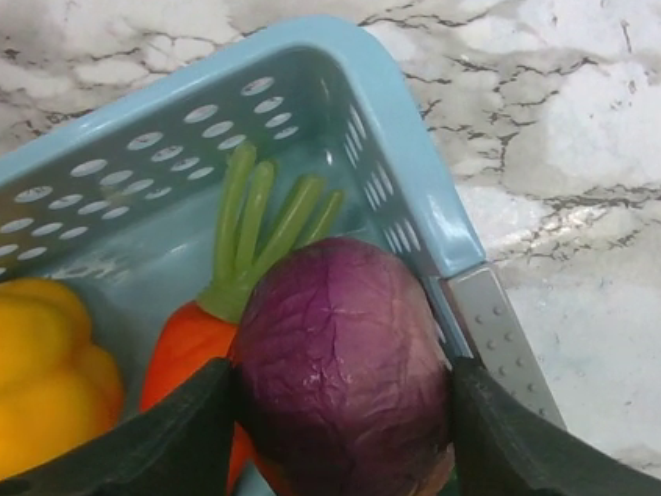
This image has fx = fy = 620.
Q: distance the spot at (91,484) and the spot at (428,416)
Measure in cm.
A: Approximately 7 cm.
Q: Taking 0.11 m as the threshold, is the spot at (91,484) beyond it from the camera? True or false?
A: False
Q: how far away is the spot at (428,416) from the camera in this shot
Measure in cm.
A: About 12 cm.
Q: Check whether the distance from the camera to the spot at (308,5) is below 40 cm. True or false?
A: True
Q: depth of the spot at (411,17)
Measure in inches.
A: 9 in from the camera.
